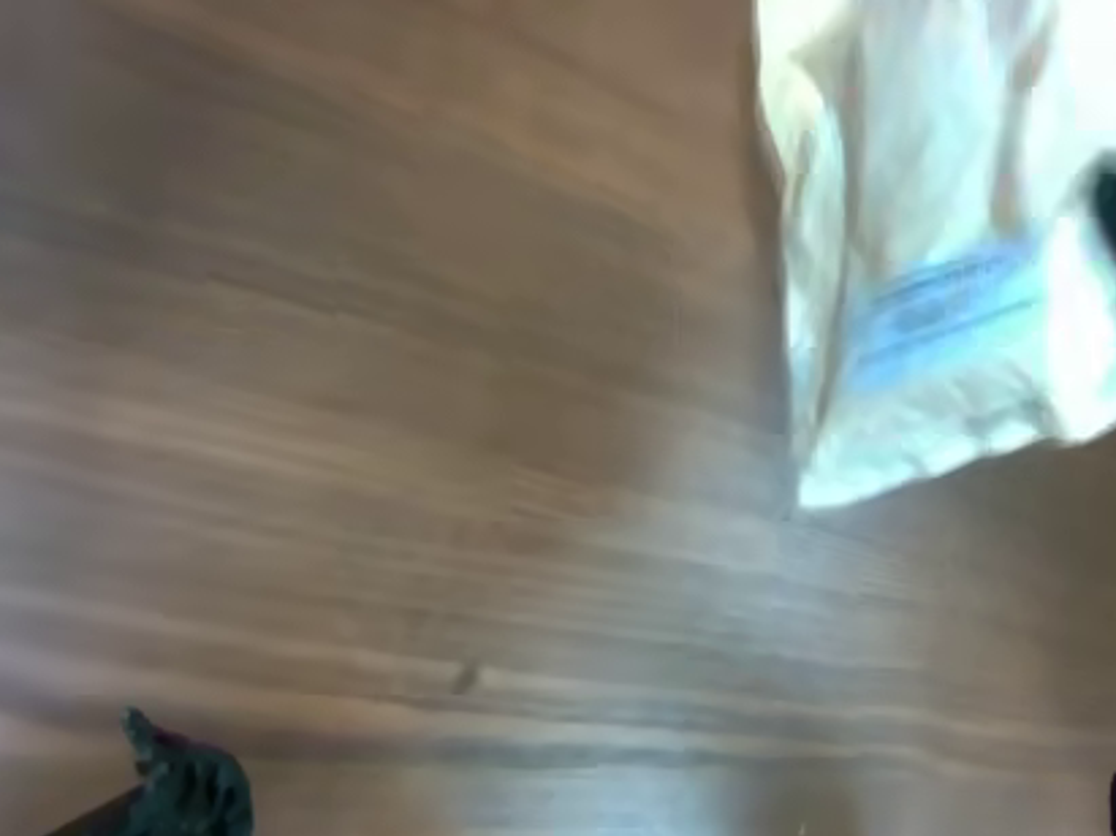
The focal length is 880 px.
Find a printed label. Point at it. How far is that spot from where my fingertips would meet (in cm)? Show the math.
Where the fingertips would meet: at (679, 802), depth ≈ 9.5 cm
Printed label: at (921, 327), depth ≈ 28.0 cm
Ahead = object depth - fingertip depth = 28.0 - 9.5 = 18.5 cm
Right of the fingertips ≈ 7.5 cm
Down from the fingertips ≈ -8.6 cm
Total distance = sqrt(ahead^2 + right^2 + down^2) = sqrt(18.5^2 + 7.5^2 + (-8.6)^2) = 21.7 cm
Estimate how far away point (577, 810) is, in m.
0.446
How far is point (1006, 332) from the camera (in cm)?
26.4
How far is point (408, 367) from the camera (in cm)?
37.3
